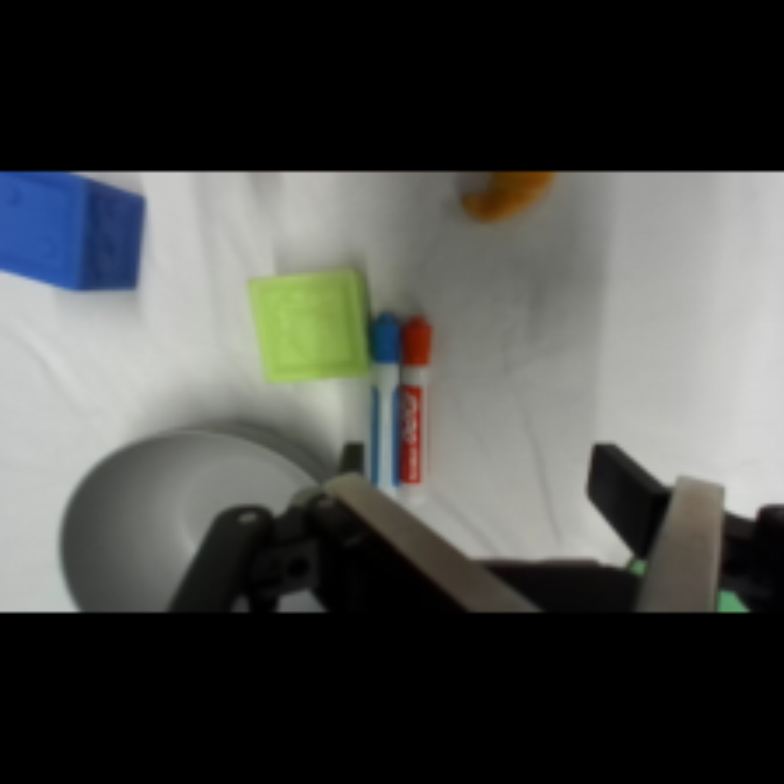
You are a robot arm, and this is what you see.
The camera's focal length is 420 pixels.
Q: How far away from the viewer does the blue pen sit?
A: Roughly 9.8 inches from the viewpoint.
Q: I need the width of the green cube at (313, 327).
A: 2.1 inches or so.
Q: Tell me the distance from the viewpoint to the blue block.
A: Roughly 8.3 inches from the viewpoint.
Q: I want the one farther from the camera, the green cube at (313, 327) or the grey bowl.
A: That's the grey bowl.
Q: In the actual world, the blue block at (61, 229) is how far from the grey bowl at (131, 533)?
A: Straight line: 7.3 inches.
